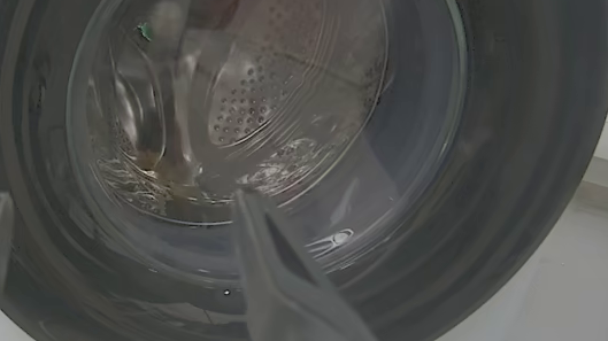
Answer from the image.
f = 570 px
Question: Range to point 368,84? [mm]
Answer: 503

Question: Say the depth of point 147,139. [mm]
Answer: 464

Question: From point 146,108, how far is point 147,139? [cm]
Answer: 2.8

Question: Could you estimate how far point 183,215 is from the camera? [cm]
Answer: 49.9

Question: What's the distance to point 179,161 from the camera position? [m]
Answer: 0.488

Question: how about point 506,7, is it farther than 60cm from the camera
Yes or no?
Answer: No.

